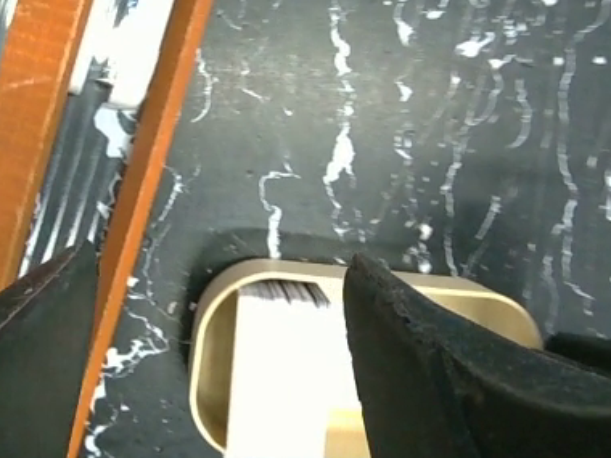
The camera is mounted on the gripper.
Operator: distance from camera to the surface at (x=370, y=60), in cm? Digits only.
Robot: 35.8
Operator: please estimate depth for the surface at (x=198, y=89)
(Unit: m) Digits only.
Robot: 0.337
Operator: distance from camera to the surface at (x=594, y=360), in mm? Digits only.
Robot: 353
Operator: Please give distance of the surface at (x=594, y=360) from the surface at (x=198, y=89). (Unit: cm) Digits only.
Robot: 25.2
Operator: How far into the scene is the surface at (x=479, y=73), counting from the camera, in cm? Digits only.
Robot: 37.5
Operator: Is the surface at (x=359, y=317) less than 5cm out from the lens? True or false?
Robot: false
